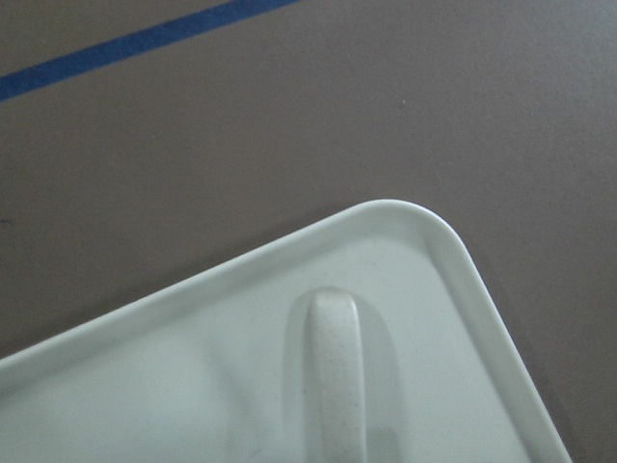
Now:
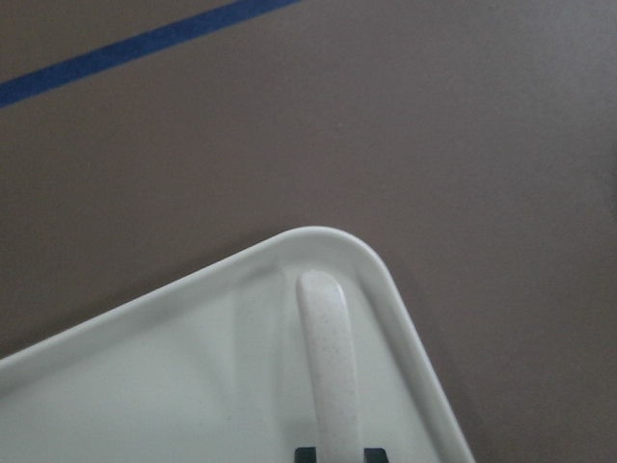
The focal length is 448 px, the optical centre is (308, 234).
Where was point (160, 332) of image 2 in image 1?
[228, 309]
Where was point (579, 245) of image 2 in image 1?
out of view
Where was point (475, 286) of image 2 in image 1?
[546, 266]
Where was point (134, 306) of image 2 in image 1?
[203, 280]
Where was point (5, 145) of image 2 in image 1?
[67, 117]
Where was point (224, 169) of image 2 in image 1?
[288, 144]
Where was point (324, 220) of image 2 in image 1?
[391, 197]
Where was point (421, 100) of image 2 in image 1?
[483, 79]
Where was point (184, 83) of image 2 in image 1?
[247, 59]
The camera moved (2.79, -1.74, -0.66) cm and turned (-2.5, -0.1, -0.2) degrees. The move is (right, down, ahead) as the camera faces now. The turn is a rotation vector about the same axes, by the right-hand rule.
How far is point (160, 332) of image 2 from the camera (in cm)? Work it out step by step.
Same point in image 1: (228, 309)
Lens distortion: small
Without the rotation = (228, 309) rotated by (2.5, 0.1, 0.2) degrees = (229, 289)
Shift in x = 229 - 160 = 69 px
Pixels from centre = 229 - 308 = -79 px
Depth = (focal length · move right - pixels from centre · move ahead) / shift = (448 · 2.79 - (-79) · (-0.66)) / 69 = (1249.92 - 52.14) / 69 = 1197.78 / 69 = 17.4 cm
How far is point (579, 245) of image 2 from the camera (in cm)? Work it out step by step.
Same point in image 1: out of view, so can't triangulate
Depth by eye ≈ 20.9 cm
